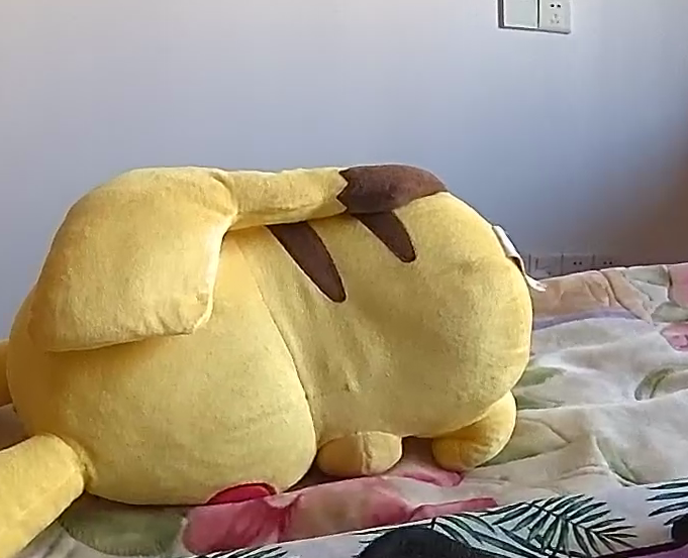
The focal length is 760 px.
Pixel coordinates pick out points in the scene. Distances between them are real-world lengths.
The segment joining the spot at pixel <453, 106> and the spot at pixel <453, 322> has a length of 1121 millimetres.
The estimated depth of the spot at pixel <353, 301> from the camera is 517 millimetres.
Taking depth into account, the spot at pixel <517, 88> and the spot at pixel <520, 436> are 1156 millimetres apart.
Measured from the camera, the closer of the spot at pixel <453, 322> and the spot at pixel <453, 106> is the spot at pixel <453, 322>.
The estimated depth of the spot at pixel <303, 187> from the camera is 522 millimetres.
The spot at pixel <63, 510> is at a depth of 430 millimetres.
